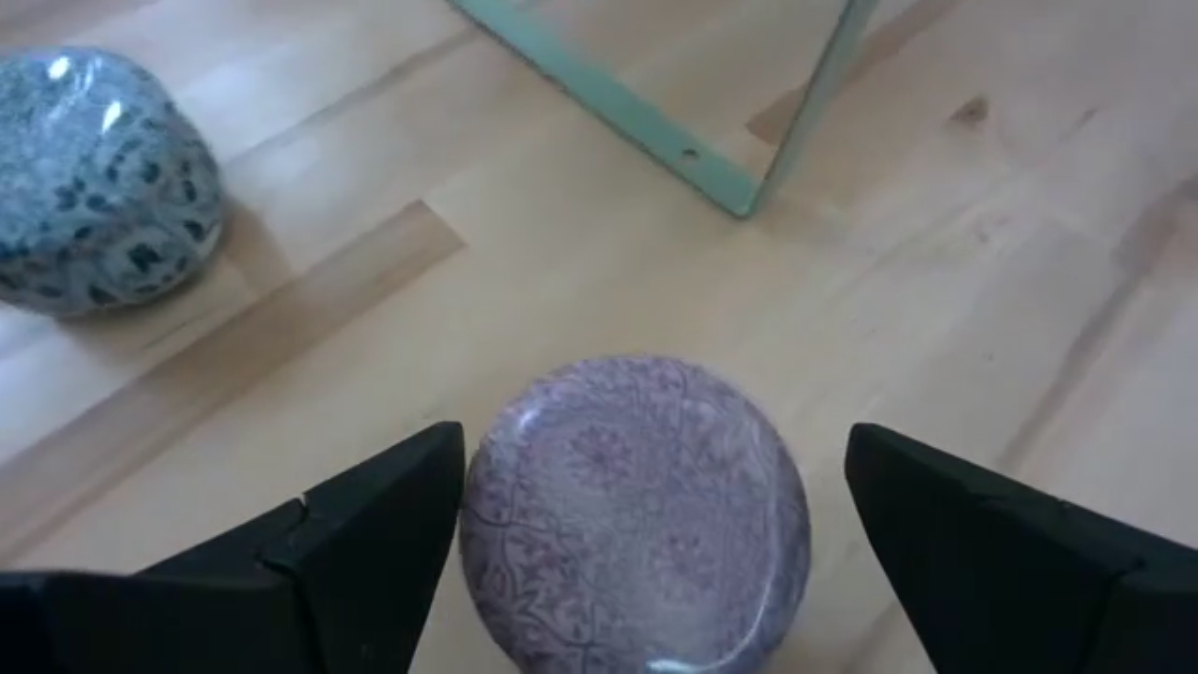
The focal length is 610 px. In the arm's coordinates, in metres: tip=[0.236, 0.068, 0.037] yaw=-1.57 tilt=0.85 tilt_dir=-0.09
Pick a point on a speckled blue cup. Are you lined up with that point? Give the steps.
Speckled blue cup: pixel (103, 178)
Where the gripper would land if it went straight down: (660, 447)
Error right in the picture ≈ -0.123 m
Error up in the picture ≈ 0.061 m
Picture right, in the arm's axes = (cos(yaw), sin(yaw)) = (cos(-1.57), sin(-1.57)) = (0.001, -1.000)
Picture up, in the arm's axes = (-sin(yaw), cos(yaw)) = (1.000, 0.001)
Move = error right × picture right + error up × picture up = -0.123 × (0.001, -1.000) + 0.061 × (1.000, 0.001) = (0.061, 0.123) m
New position = tip + move = (0.236, 0.068) + (0.061, 0.123) = (0.297, 0.191) m
Length of the move = √(0.061² + 0.123²) = 0.137 m
Lined up (within 0.02 m)? 0.137 ≥ 0.02, so no
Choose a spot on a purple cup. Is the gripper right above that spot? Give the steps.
Purple cup: pixel (633, 491)
Where the gripper would land if it went straight down: (660, 447)
Error right in the picture ≈ -0.008 m
Error up in the picture ≈ -0.013 m
Picture right, in the arm's axes = (cos(yaw), sin(yaw)) = (cos(-1.57), sin(-1.57)) = (0.001, -1.000)
Picture up, in the arm's axes = (-sin(yaw), cos(yaw)) = (1.000, 0.001)
Move = error right × picture right + error up × picture up = -0.008 × (0.001, -1.000) + (-0.013) × (1.000, 0.001) = (-0.013, 0.008) m
New position = tip + move = (0.236, 0.068) + (-0.013, 0.008) = (0.223, 0.076) m
Length of the move = √((-0.013)² + 0.008²) = 0.015 m
Lined up (within 0.02 m)? 0.015 < 0.02, so yes
